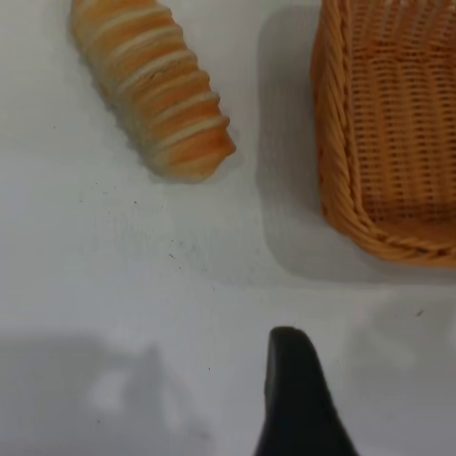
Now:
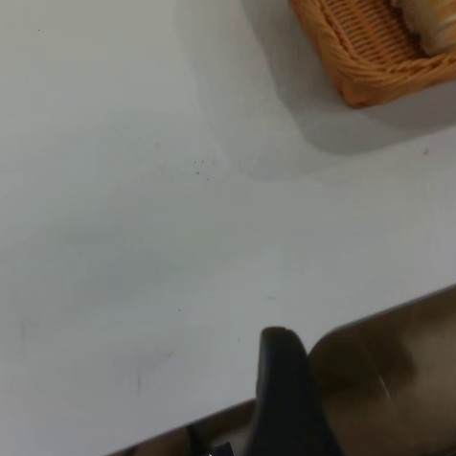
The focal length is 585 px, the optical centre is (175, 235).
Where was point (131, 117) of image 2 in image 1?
[109, 142]
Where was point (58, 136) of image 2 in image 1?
[9, 136]
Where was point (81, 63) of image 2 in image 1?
[70, 44]
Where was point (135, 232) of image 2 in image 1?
[64, 302]
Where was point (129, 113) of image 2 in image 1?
[109, 136]
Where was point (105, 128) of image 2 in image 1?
[72, 147]
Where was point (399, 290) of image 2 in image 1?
out of view
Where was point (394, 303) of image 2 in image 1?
out of view
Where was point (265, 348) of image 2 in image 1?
on the gripper
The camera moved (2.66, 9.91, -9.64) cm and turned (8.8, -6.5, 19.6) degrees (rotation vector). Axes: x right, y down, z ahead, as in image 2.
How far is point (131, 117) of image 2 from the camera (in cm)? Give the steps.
Match in image 1: (109, 142)
Lens distortion: small
Without the rotation = (109, 142) rotated by (-8.8, 6.5, -19.6) degrees = (163, 247)
Disparity in y = 247 - 117 = 130 px
Pixels from centre = 247 - 235 = 12 px
Depth = (focal length · move down - pixels from centre · move ahead) / disparity = (585 · 9.91 - 12 · (-9.64)) / 130 = (5797.35 - (-115.68)) / 130 = 5913.03 / 130 = 45.5 cm
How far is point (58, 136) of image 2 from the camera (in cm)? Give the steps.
Match in image 1: (9, 136)
Lens distortion: small
Without the rotation = (9, 136) rotated by (-8.8, 6.5, -19.6) degrees = (71, 275)
Disparity in y = 275 - 136 = 139 px
Pixels from centre = 275 - 235 = 40 px
Depth = (focal length · move down - pixels from centre · move ahead) / disparity = (585 · 9.91 - 40 · (-9.64)) / 139 = (5797.35 - (-385.6)) / 139 = 6182.95 / 139 = 44.5 cm
